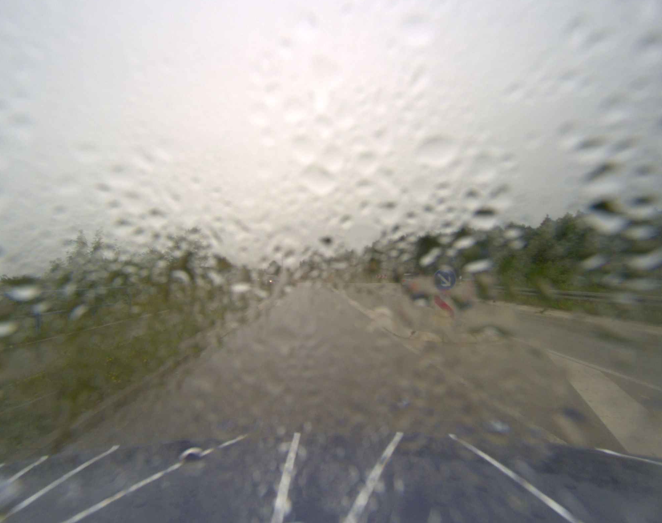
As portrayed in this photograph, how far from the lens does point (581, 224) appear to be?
62.9m

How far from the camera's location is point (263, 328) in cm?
974

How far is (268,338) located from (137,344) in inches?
129

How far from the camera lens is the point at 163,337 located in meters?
7.46

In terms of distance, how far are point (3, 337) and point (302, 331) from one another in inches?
298

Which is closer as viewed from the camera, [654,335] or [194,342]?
[194,342]

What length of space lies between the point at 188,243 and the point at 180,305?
45.1 ft

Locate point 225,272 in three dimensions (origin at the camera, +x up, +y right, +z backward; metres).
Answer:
(-2.54, -24.33, -66.08)

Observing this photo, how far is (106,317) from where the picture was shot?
940 centimetres

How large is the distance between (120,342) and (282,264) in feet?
224

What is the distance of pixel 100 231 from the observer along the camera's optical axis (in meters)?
12.0

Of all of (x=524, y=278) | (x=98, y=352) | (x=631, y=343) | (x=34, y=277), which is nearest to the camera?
(x=98, y=352)

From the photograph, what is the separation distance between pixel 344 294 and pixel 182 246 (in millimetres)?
15703

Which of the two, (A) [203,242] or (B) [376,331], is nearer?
(B) [376,331]

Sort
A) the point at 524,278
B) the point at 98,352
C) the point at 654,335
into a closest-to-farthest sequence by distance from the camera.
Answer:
the point at 98,352 → the point at 654,335 → the point at 524,278

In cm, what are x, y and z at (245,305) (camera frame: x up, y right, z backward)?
(-196, -391, -1304)

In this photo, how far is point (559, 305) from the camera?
548 inches

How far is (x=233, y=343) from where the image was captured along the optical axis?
7606 mm

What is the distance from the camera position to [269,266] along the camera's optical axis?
2966 inches

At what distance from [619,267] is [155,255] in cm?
7870

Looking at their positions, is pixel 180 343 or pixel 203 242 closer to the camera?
pixel 180 343

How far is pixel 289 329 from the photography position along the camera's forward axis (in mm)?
9757

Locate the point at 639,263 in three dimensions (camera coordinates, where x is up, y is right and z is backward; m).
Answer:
(-0.61, 53.39, -59.88)
